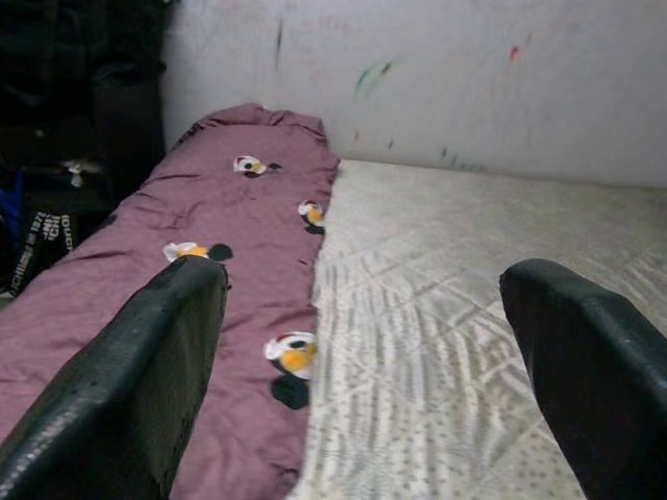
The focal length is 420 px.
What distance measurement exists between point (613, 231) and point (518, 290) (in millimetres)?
1252

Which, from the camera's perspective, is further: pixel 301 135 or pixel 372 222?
pixel 301 135

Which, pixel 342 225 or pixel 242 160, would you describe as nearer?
pixel 342 225

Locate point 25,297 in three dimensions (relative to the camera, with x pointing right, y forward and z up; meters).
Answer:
(-0.508, 0.709, -0.083)

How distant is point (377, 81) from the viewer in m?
1.37

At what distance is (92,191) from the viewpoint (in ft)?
4.00

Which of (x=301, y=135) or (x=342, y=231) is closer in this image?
(x=342, y=231)

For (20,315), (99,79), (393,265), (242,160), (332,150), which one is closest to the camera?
(20,315)

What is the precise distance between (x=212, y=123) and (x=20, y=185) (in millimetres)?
565

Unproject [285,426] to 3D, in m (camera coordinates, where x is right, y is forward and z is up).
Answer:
(-0.057, 0.517, -0.217)

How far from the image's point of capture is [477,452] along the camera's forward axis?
52.4 cm

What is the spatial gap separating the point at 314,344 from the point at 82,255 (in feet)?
1.64

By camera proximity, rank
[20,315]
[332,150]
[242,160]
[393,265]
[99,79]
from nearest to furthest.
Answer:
1. [20,315]
2. [393,265]
3. [99,79]
4. [242,160]
5. [332,150]

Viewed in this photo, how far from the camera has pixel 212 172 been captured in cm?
114.9

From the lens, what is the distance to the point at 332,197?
1.17 meters

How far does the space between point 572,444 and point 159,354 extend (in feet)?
0.24

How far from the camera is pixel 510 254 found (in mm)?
969

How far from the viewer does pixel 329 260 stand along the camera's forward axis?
884 millimetres

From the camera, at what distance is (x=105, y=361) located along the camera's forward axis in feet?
0.19

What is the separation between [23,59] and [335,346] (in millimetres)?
1006

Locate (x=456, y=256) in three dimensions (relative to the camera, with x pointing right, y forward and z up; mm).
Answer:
(275, 939, -22)

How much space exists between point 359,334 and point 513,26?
1.10 metres

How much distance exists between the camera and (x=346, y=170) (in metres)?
1.36
